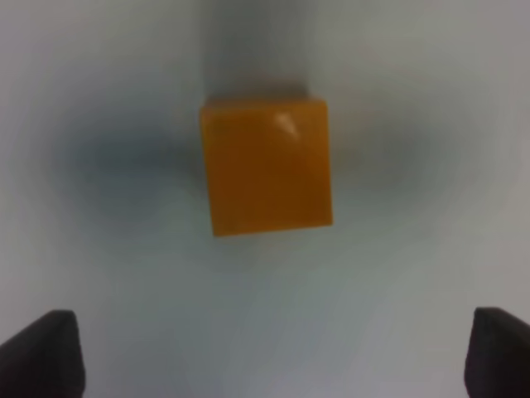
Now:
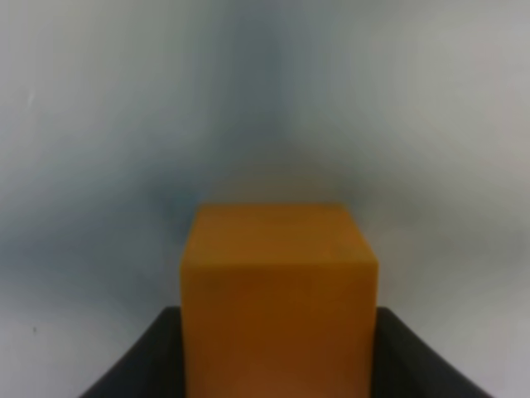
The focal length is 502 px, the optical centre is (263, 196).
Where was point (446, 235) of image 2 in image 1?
[400, 122]
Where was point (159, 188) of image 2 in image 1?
[186, 76]
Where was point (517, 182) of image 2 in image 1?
[453, 81]
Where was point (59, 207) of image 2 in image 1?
[110, 88]
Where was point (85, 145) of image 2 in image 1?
[133, 39]
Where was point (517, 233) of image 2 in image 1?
[453, 122]
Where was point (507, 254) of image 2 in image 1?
[445, 139]
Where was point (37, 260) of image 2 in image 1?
[91, 130]
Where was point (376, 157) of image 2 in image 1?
[350, 58]
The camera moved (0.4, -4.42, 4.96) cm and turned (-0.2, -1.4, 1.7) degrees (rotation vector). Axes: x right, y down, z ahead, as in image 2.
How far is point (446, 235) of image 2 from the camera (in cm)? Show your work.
In image 1: (400, 122)
Lens distortion: small
Corrected for the turn = (400, 122) rotated by (0.2, 1.4, -1.7) degrees = (411, 115)
Disparity in y = 115 - 235 = -120 px
Pixels from centre = 115 - 196 = -81 px
Depth = (focal length * move down - pixels from centre * move ahead) / disparity = (502 * (-4.42) - (-81) * 4.96) / (-120) = (-2218.84 - (-401.76)) / (-120) = -1817.08 / (-120) = 15.1 cm
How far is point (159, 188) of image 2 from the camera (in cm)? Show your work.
In image 1: (186, 76)
Lens distortion: small
Corrected for the turn = (186, 76) rotated by (0.2, 1.4, -1.7) degrees = (195, 77)
Disparity in y = 77 - 188 = -111 px
Pixels from centre = 77 - 196 = -119 px
Depth = (focal length * move down - pixels from centre * move ahead) / disparity = (502 * (-4.42) - (-119) * 4.96) / (-111) = (-2218.84 - (-590.24)) / (-111) = -1628.6 / (-111) = 14.7 cm
